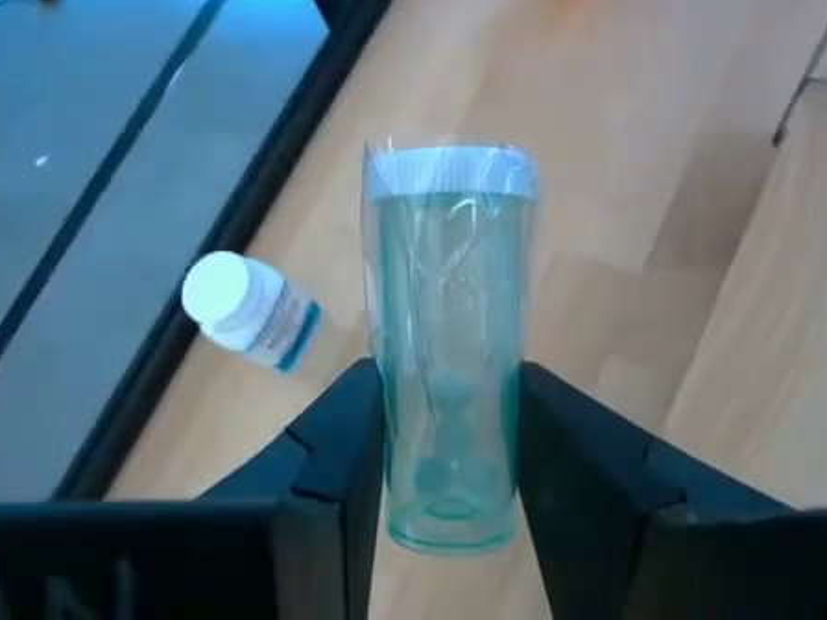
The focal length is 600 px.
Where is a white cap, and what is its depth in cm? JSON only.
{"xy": [220, 285], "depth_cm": 29.8}
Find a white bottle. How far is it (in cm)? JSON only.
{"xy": [253, 312], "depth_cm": 30.3}
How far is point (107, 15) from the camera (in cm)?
199.7
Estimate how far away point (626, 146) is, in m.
0.352
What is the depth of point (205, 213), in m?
1.569
